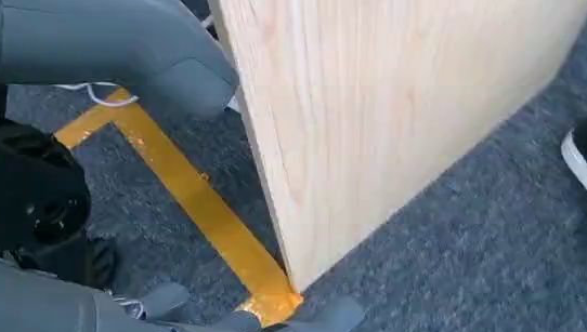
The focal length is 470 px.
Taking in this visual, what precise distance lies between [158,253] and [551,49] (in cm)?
68.3

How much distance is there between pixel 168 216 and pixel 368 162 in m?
0.392

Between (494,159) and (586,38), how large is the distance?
34.4 centimetres

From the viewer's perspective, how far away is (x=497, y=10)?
0.524 metres

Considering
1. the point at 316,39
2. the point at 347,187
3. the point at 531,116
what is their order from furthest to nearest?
the point at 531,116 → the point at 347,187 → the point at 316,39

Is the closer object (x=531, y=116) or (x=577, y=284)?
(x=577, y=284)

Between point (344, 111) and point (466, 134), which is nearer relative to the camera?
point (344, 111)

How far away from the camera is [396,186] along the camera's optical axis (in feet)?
2.233

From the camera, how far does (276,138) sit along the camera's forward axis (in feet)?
1.274

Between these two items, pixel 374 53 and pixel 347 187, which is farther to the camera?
pixel 347 187

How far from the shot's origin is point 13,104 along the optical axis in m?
0.943

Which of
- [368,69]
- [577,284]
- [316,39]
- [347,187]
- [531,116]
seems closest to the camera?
[316,39]

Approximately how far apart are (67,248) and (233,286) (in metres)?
0.364

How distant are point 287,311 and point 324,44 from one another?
45.7cm

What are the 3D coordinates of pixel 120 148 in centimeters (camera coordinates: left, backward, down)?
(33.2, -87.0, -3.3)

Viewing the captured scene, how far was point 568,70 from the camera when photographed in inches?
35.78

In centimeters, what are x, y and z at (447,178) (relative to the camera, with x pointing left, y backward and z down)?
(-24.7, -79.4, 2.3)

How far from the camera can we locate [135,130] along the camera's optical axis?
2.937ft

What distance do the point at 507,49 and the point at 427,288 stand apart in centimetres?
33.9

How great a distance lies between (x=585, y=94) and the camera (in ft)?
2.884

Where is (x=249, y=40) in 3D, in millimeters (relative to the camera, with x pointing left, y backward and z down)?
(28, -295, -78)

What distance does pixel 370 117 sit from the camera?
18.94 inches

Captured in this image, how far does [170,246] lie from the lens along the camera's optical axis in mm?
755
